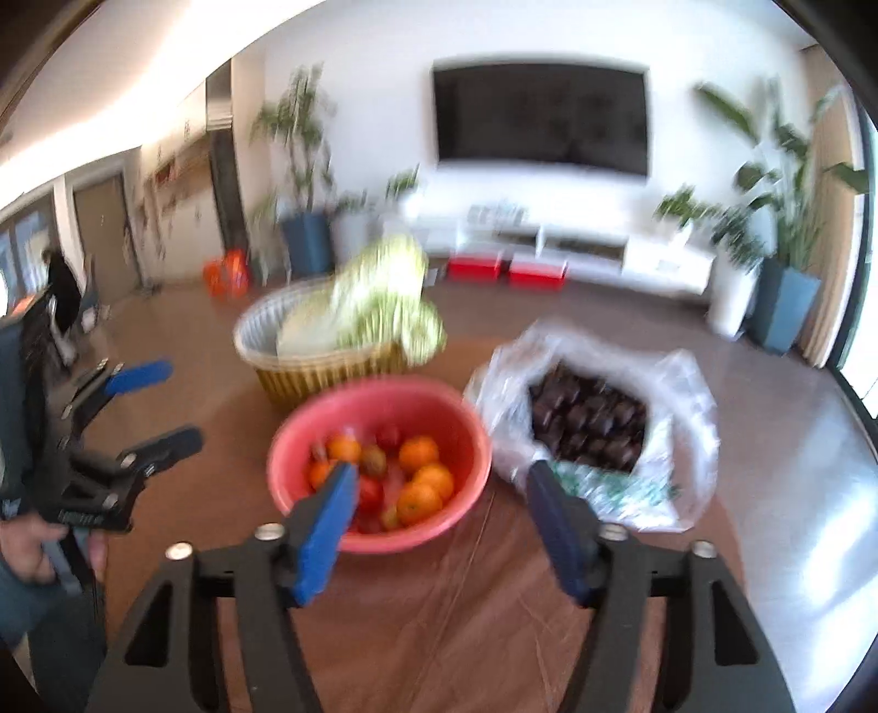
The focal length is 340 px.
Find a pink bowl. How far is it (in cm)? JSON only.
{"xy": [416, 405], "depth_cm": 35.2}
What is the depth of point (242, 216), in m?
2.398
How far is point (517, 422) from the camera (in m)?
0.307
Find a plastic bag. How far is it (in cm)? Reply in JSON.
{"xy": [669, 488], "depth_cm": 25.7}
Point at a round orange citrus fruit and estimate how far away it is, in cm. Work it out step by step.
Location: (418, 451)
Edge pixels: (399, 462), (436, 443)
Apparent span = sqrt((436 - 399)^2 + (462 - 443)^2) = 42 px
Real span: about 3.9 cm
Depth = focal length * real span / apparent span = 340 * 3.9 / 42 = 31.6 cm
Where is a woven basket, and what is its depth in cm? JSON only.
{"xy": [288, 379], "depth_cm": 34.8}
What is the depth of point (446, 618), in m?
0.207
